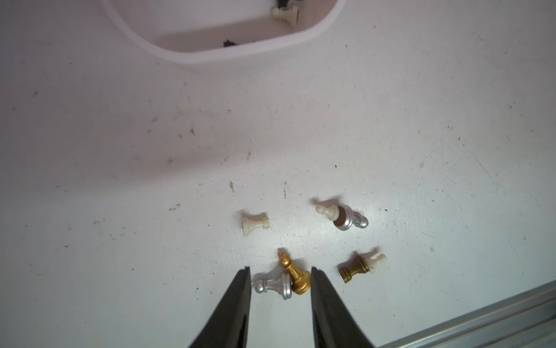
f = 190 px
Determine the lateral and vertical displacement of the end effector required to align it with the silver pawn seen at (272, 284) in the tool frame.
You'd move 7 mm to the left and 107 mm down.
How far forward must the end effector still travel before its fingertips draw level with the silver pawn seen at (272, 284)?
Estimated 72 mm.
